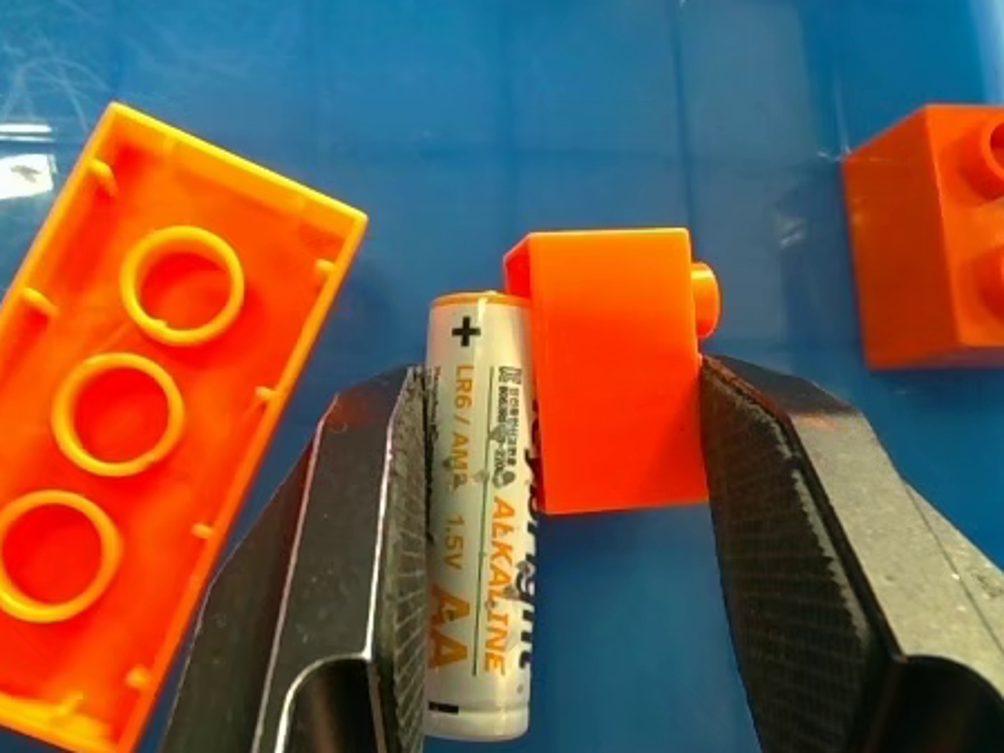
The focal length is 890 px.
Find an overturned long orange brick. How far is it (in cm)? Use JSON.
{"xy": [95, 459], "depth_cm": 9.6}
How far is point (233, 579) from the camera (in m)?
0.067
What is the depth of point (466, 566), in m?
0.092
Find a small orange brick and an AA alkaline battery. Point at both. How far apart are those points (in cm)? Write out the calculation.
Small orange brick: pixel (613, 369), depth ≈ 9.8 cm
AA alkaline battery: pixel (477, 521), depth ≈ 9.3 cm
Offset in the image plane ≈ 2.2 cm
Depth offset = 9.8 - 9.3 = 0.5 cm
Total distance = sqrt(offset in the image plane^2 + depth offset^2) = sqrt(2.2^2 + 0.5^2) = 2.3 cm
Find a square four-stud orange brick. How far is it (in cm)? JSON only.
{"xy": [1000, 233], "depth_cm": 11.4}
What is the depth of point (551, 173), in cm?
12.8
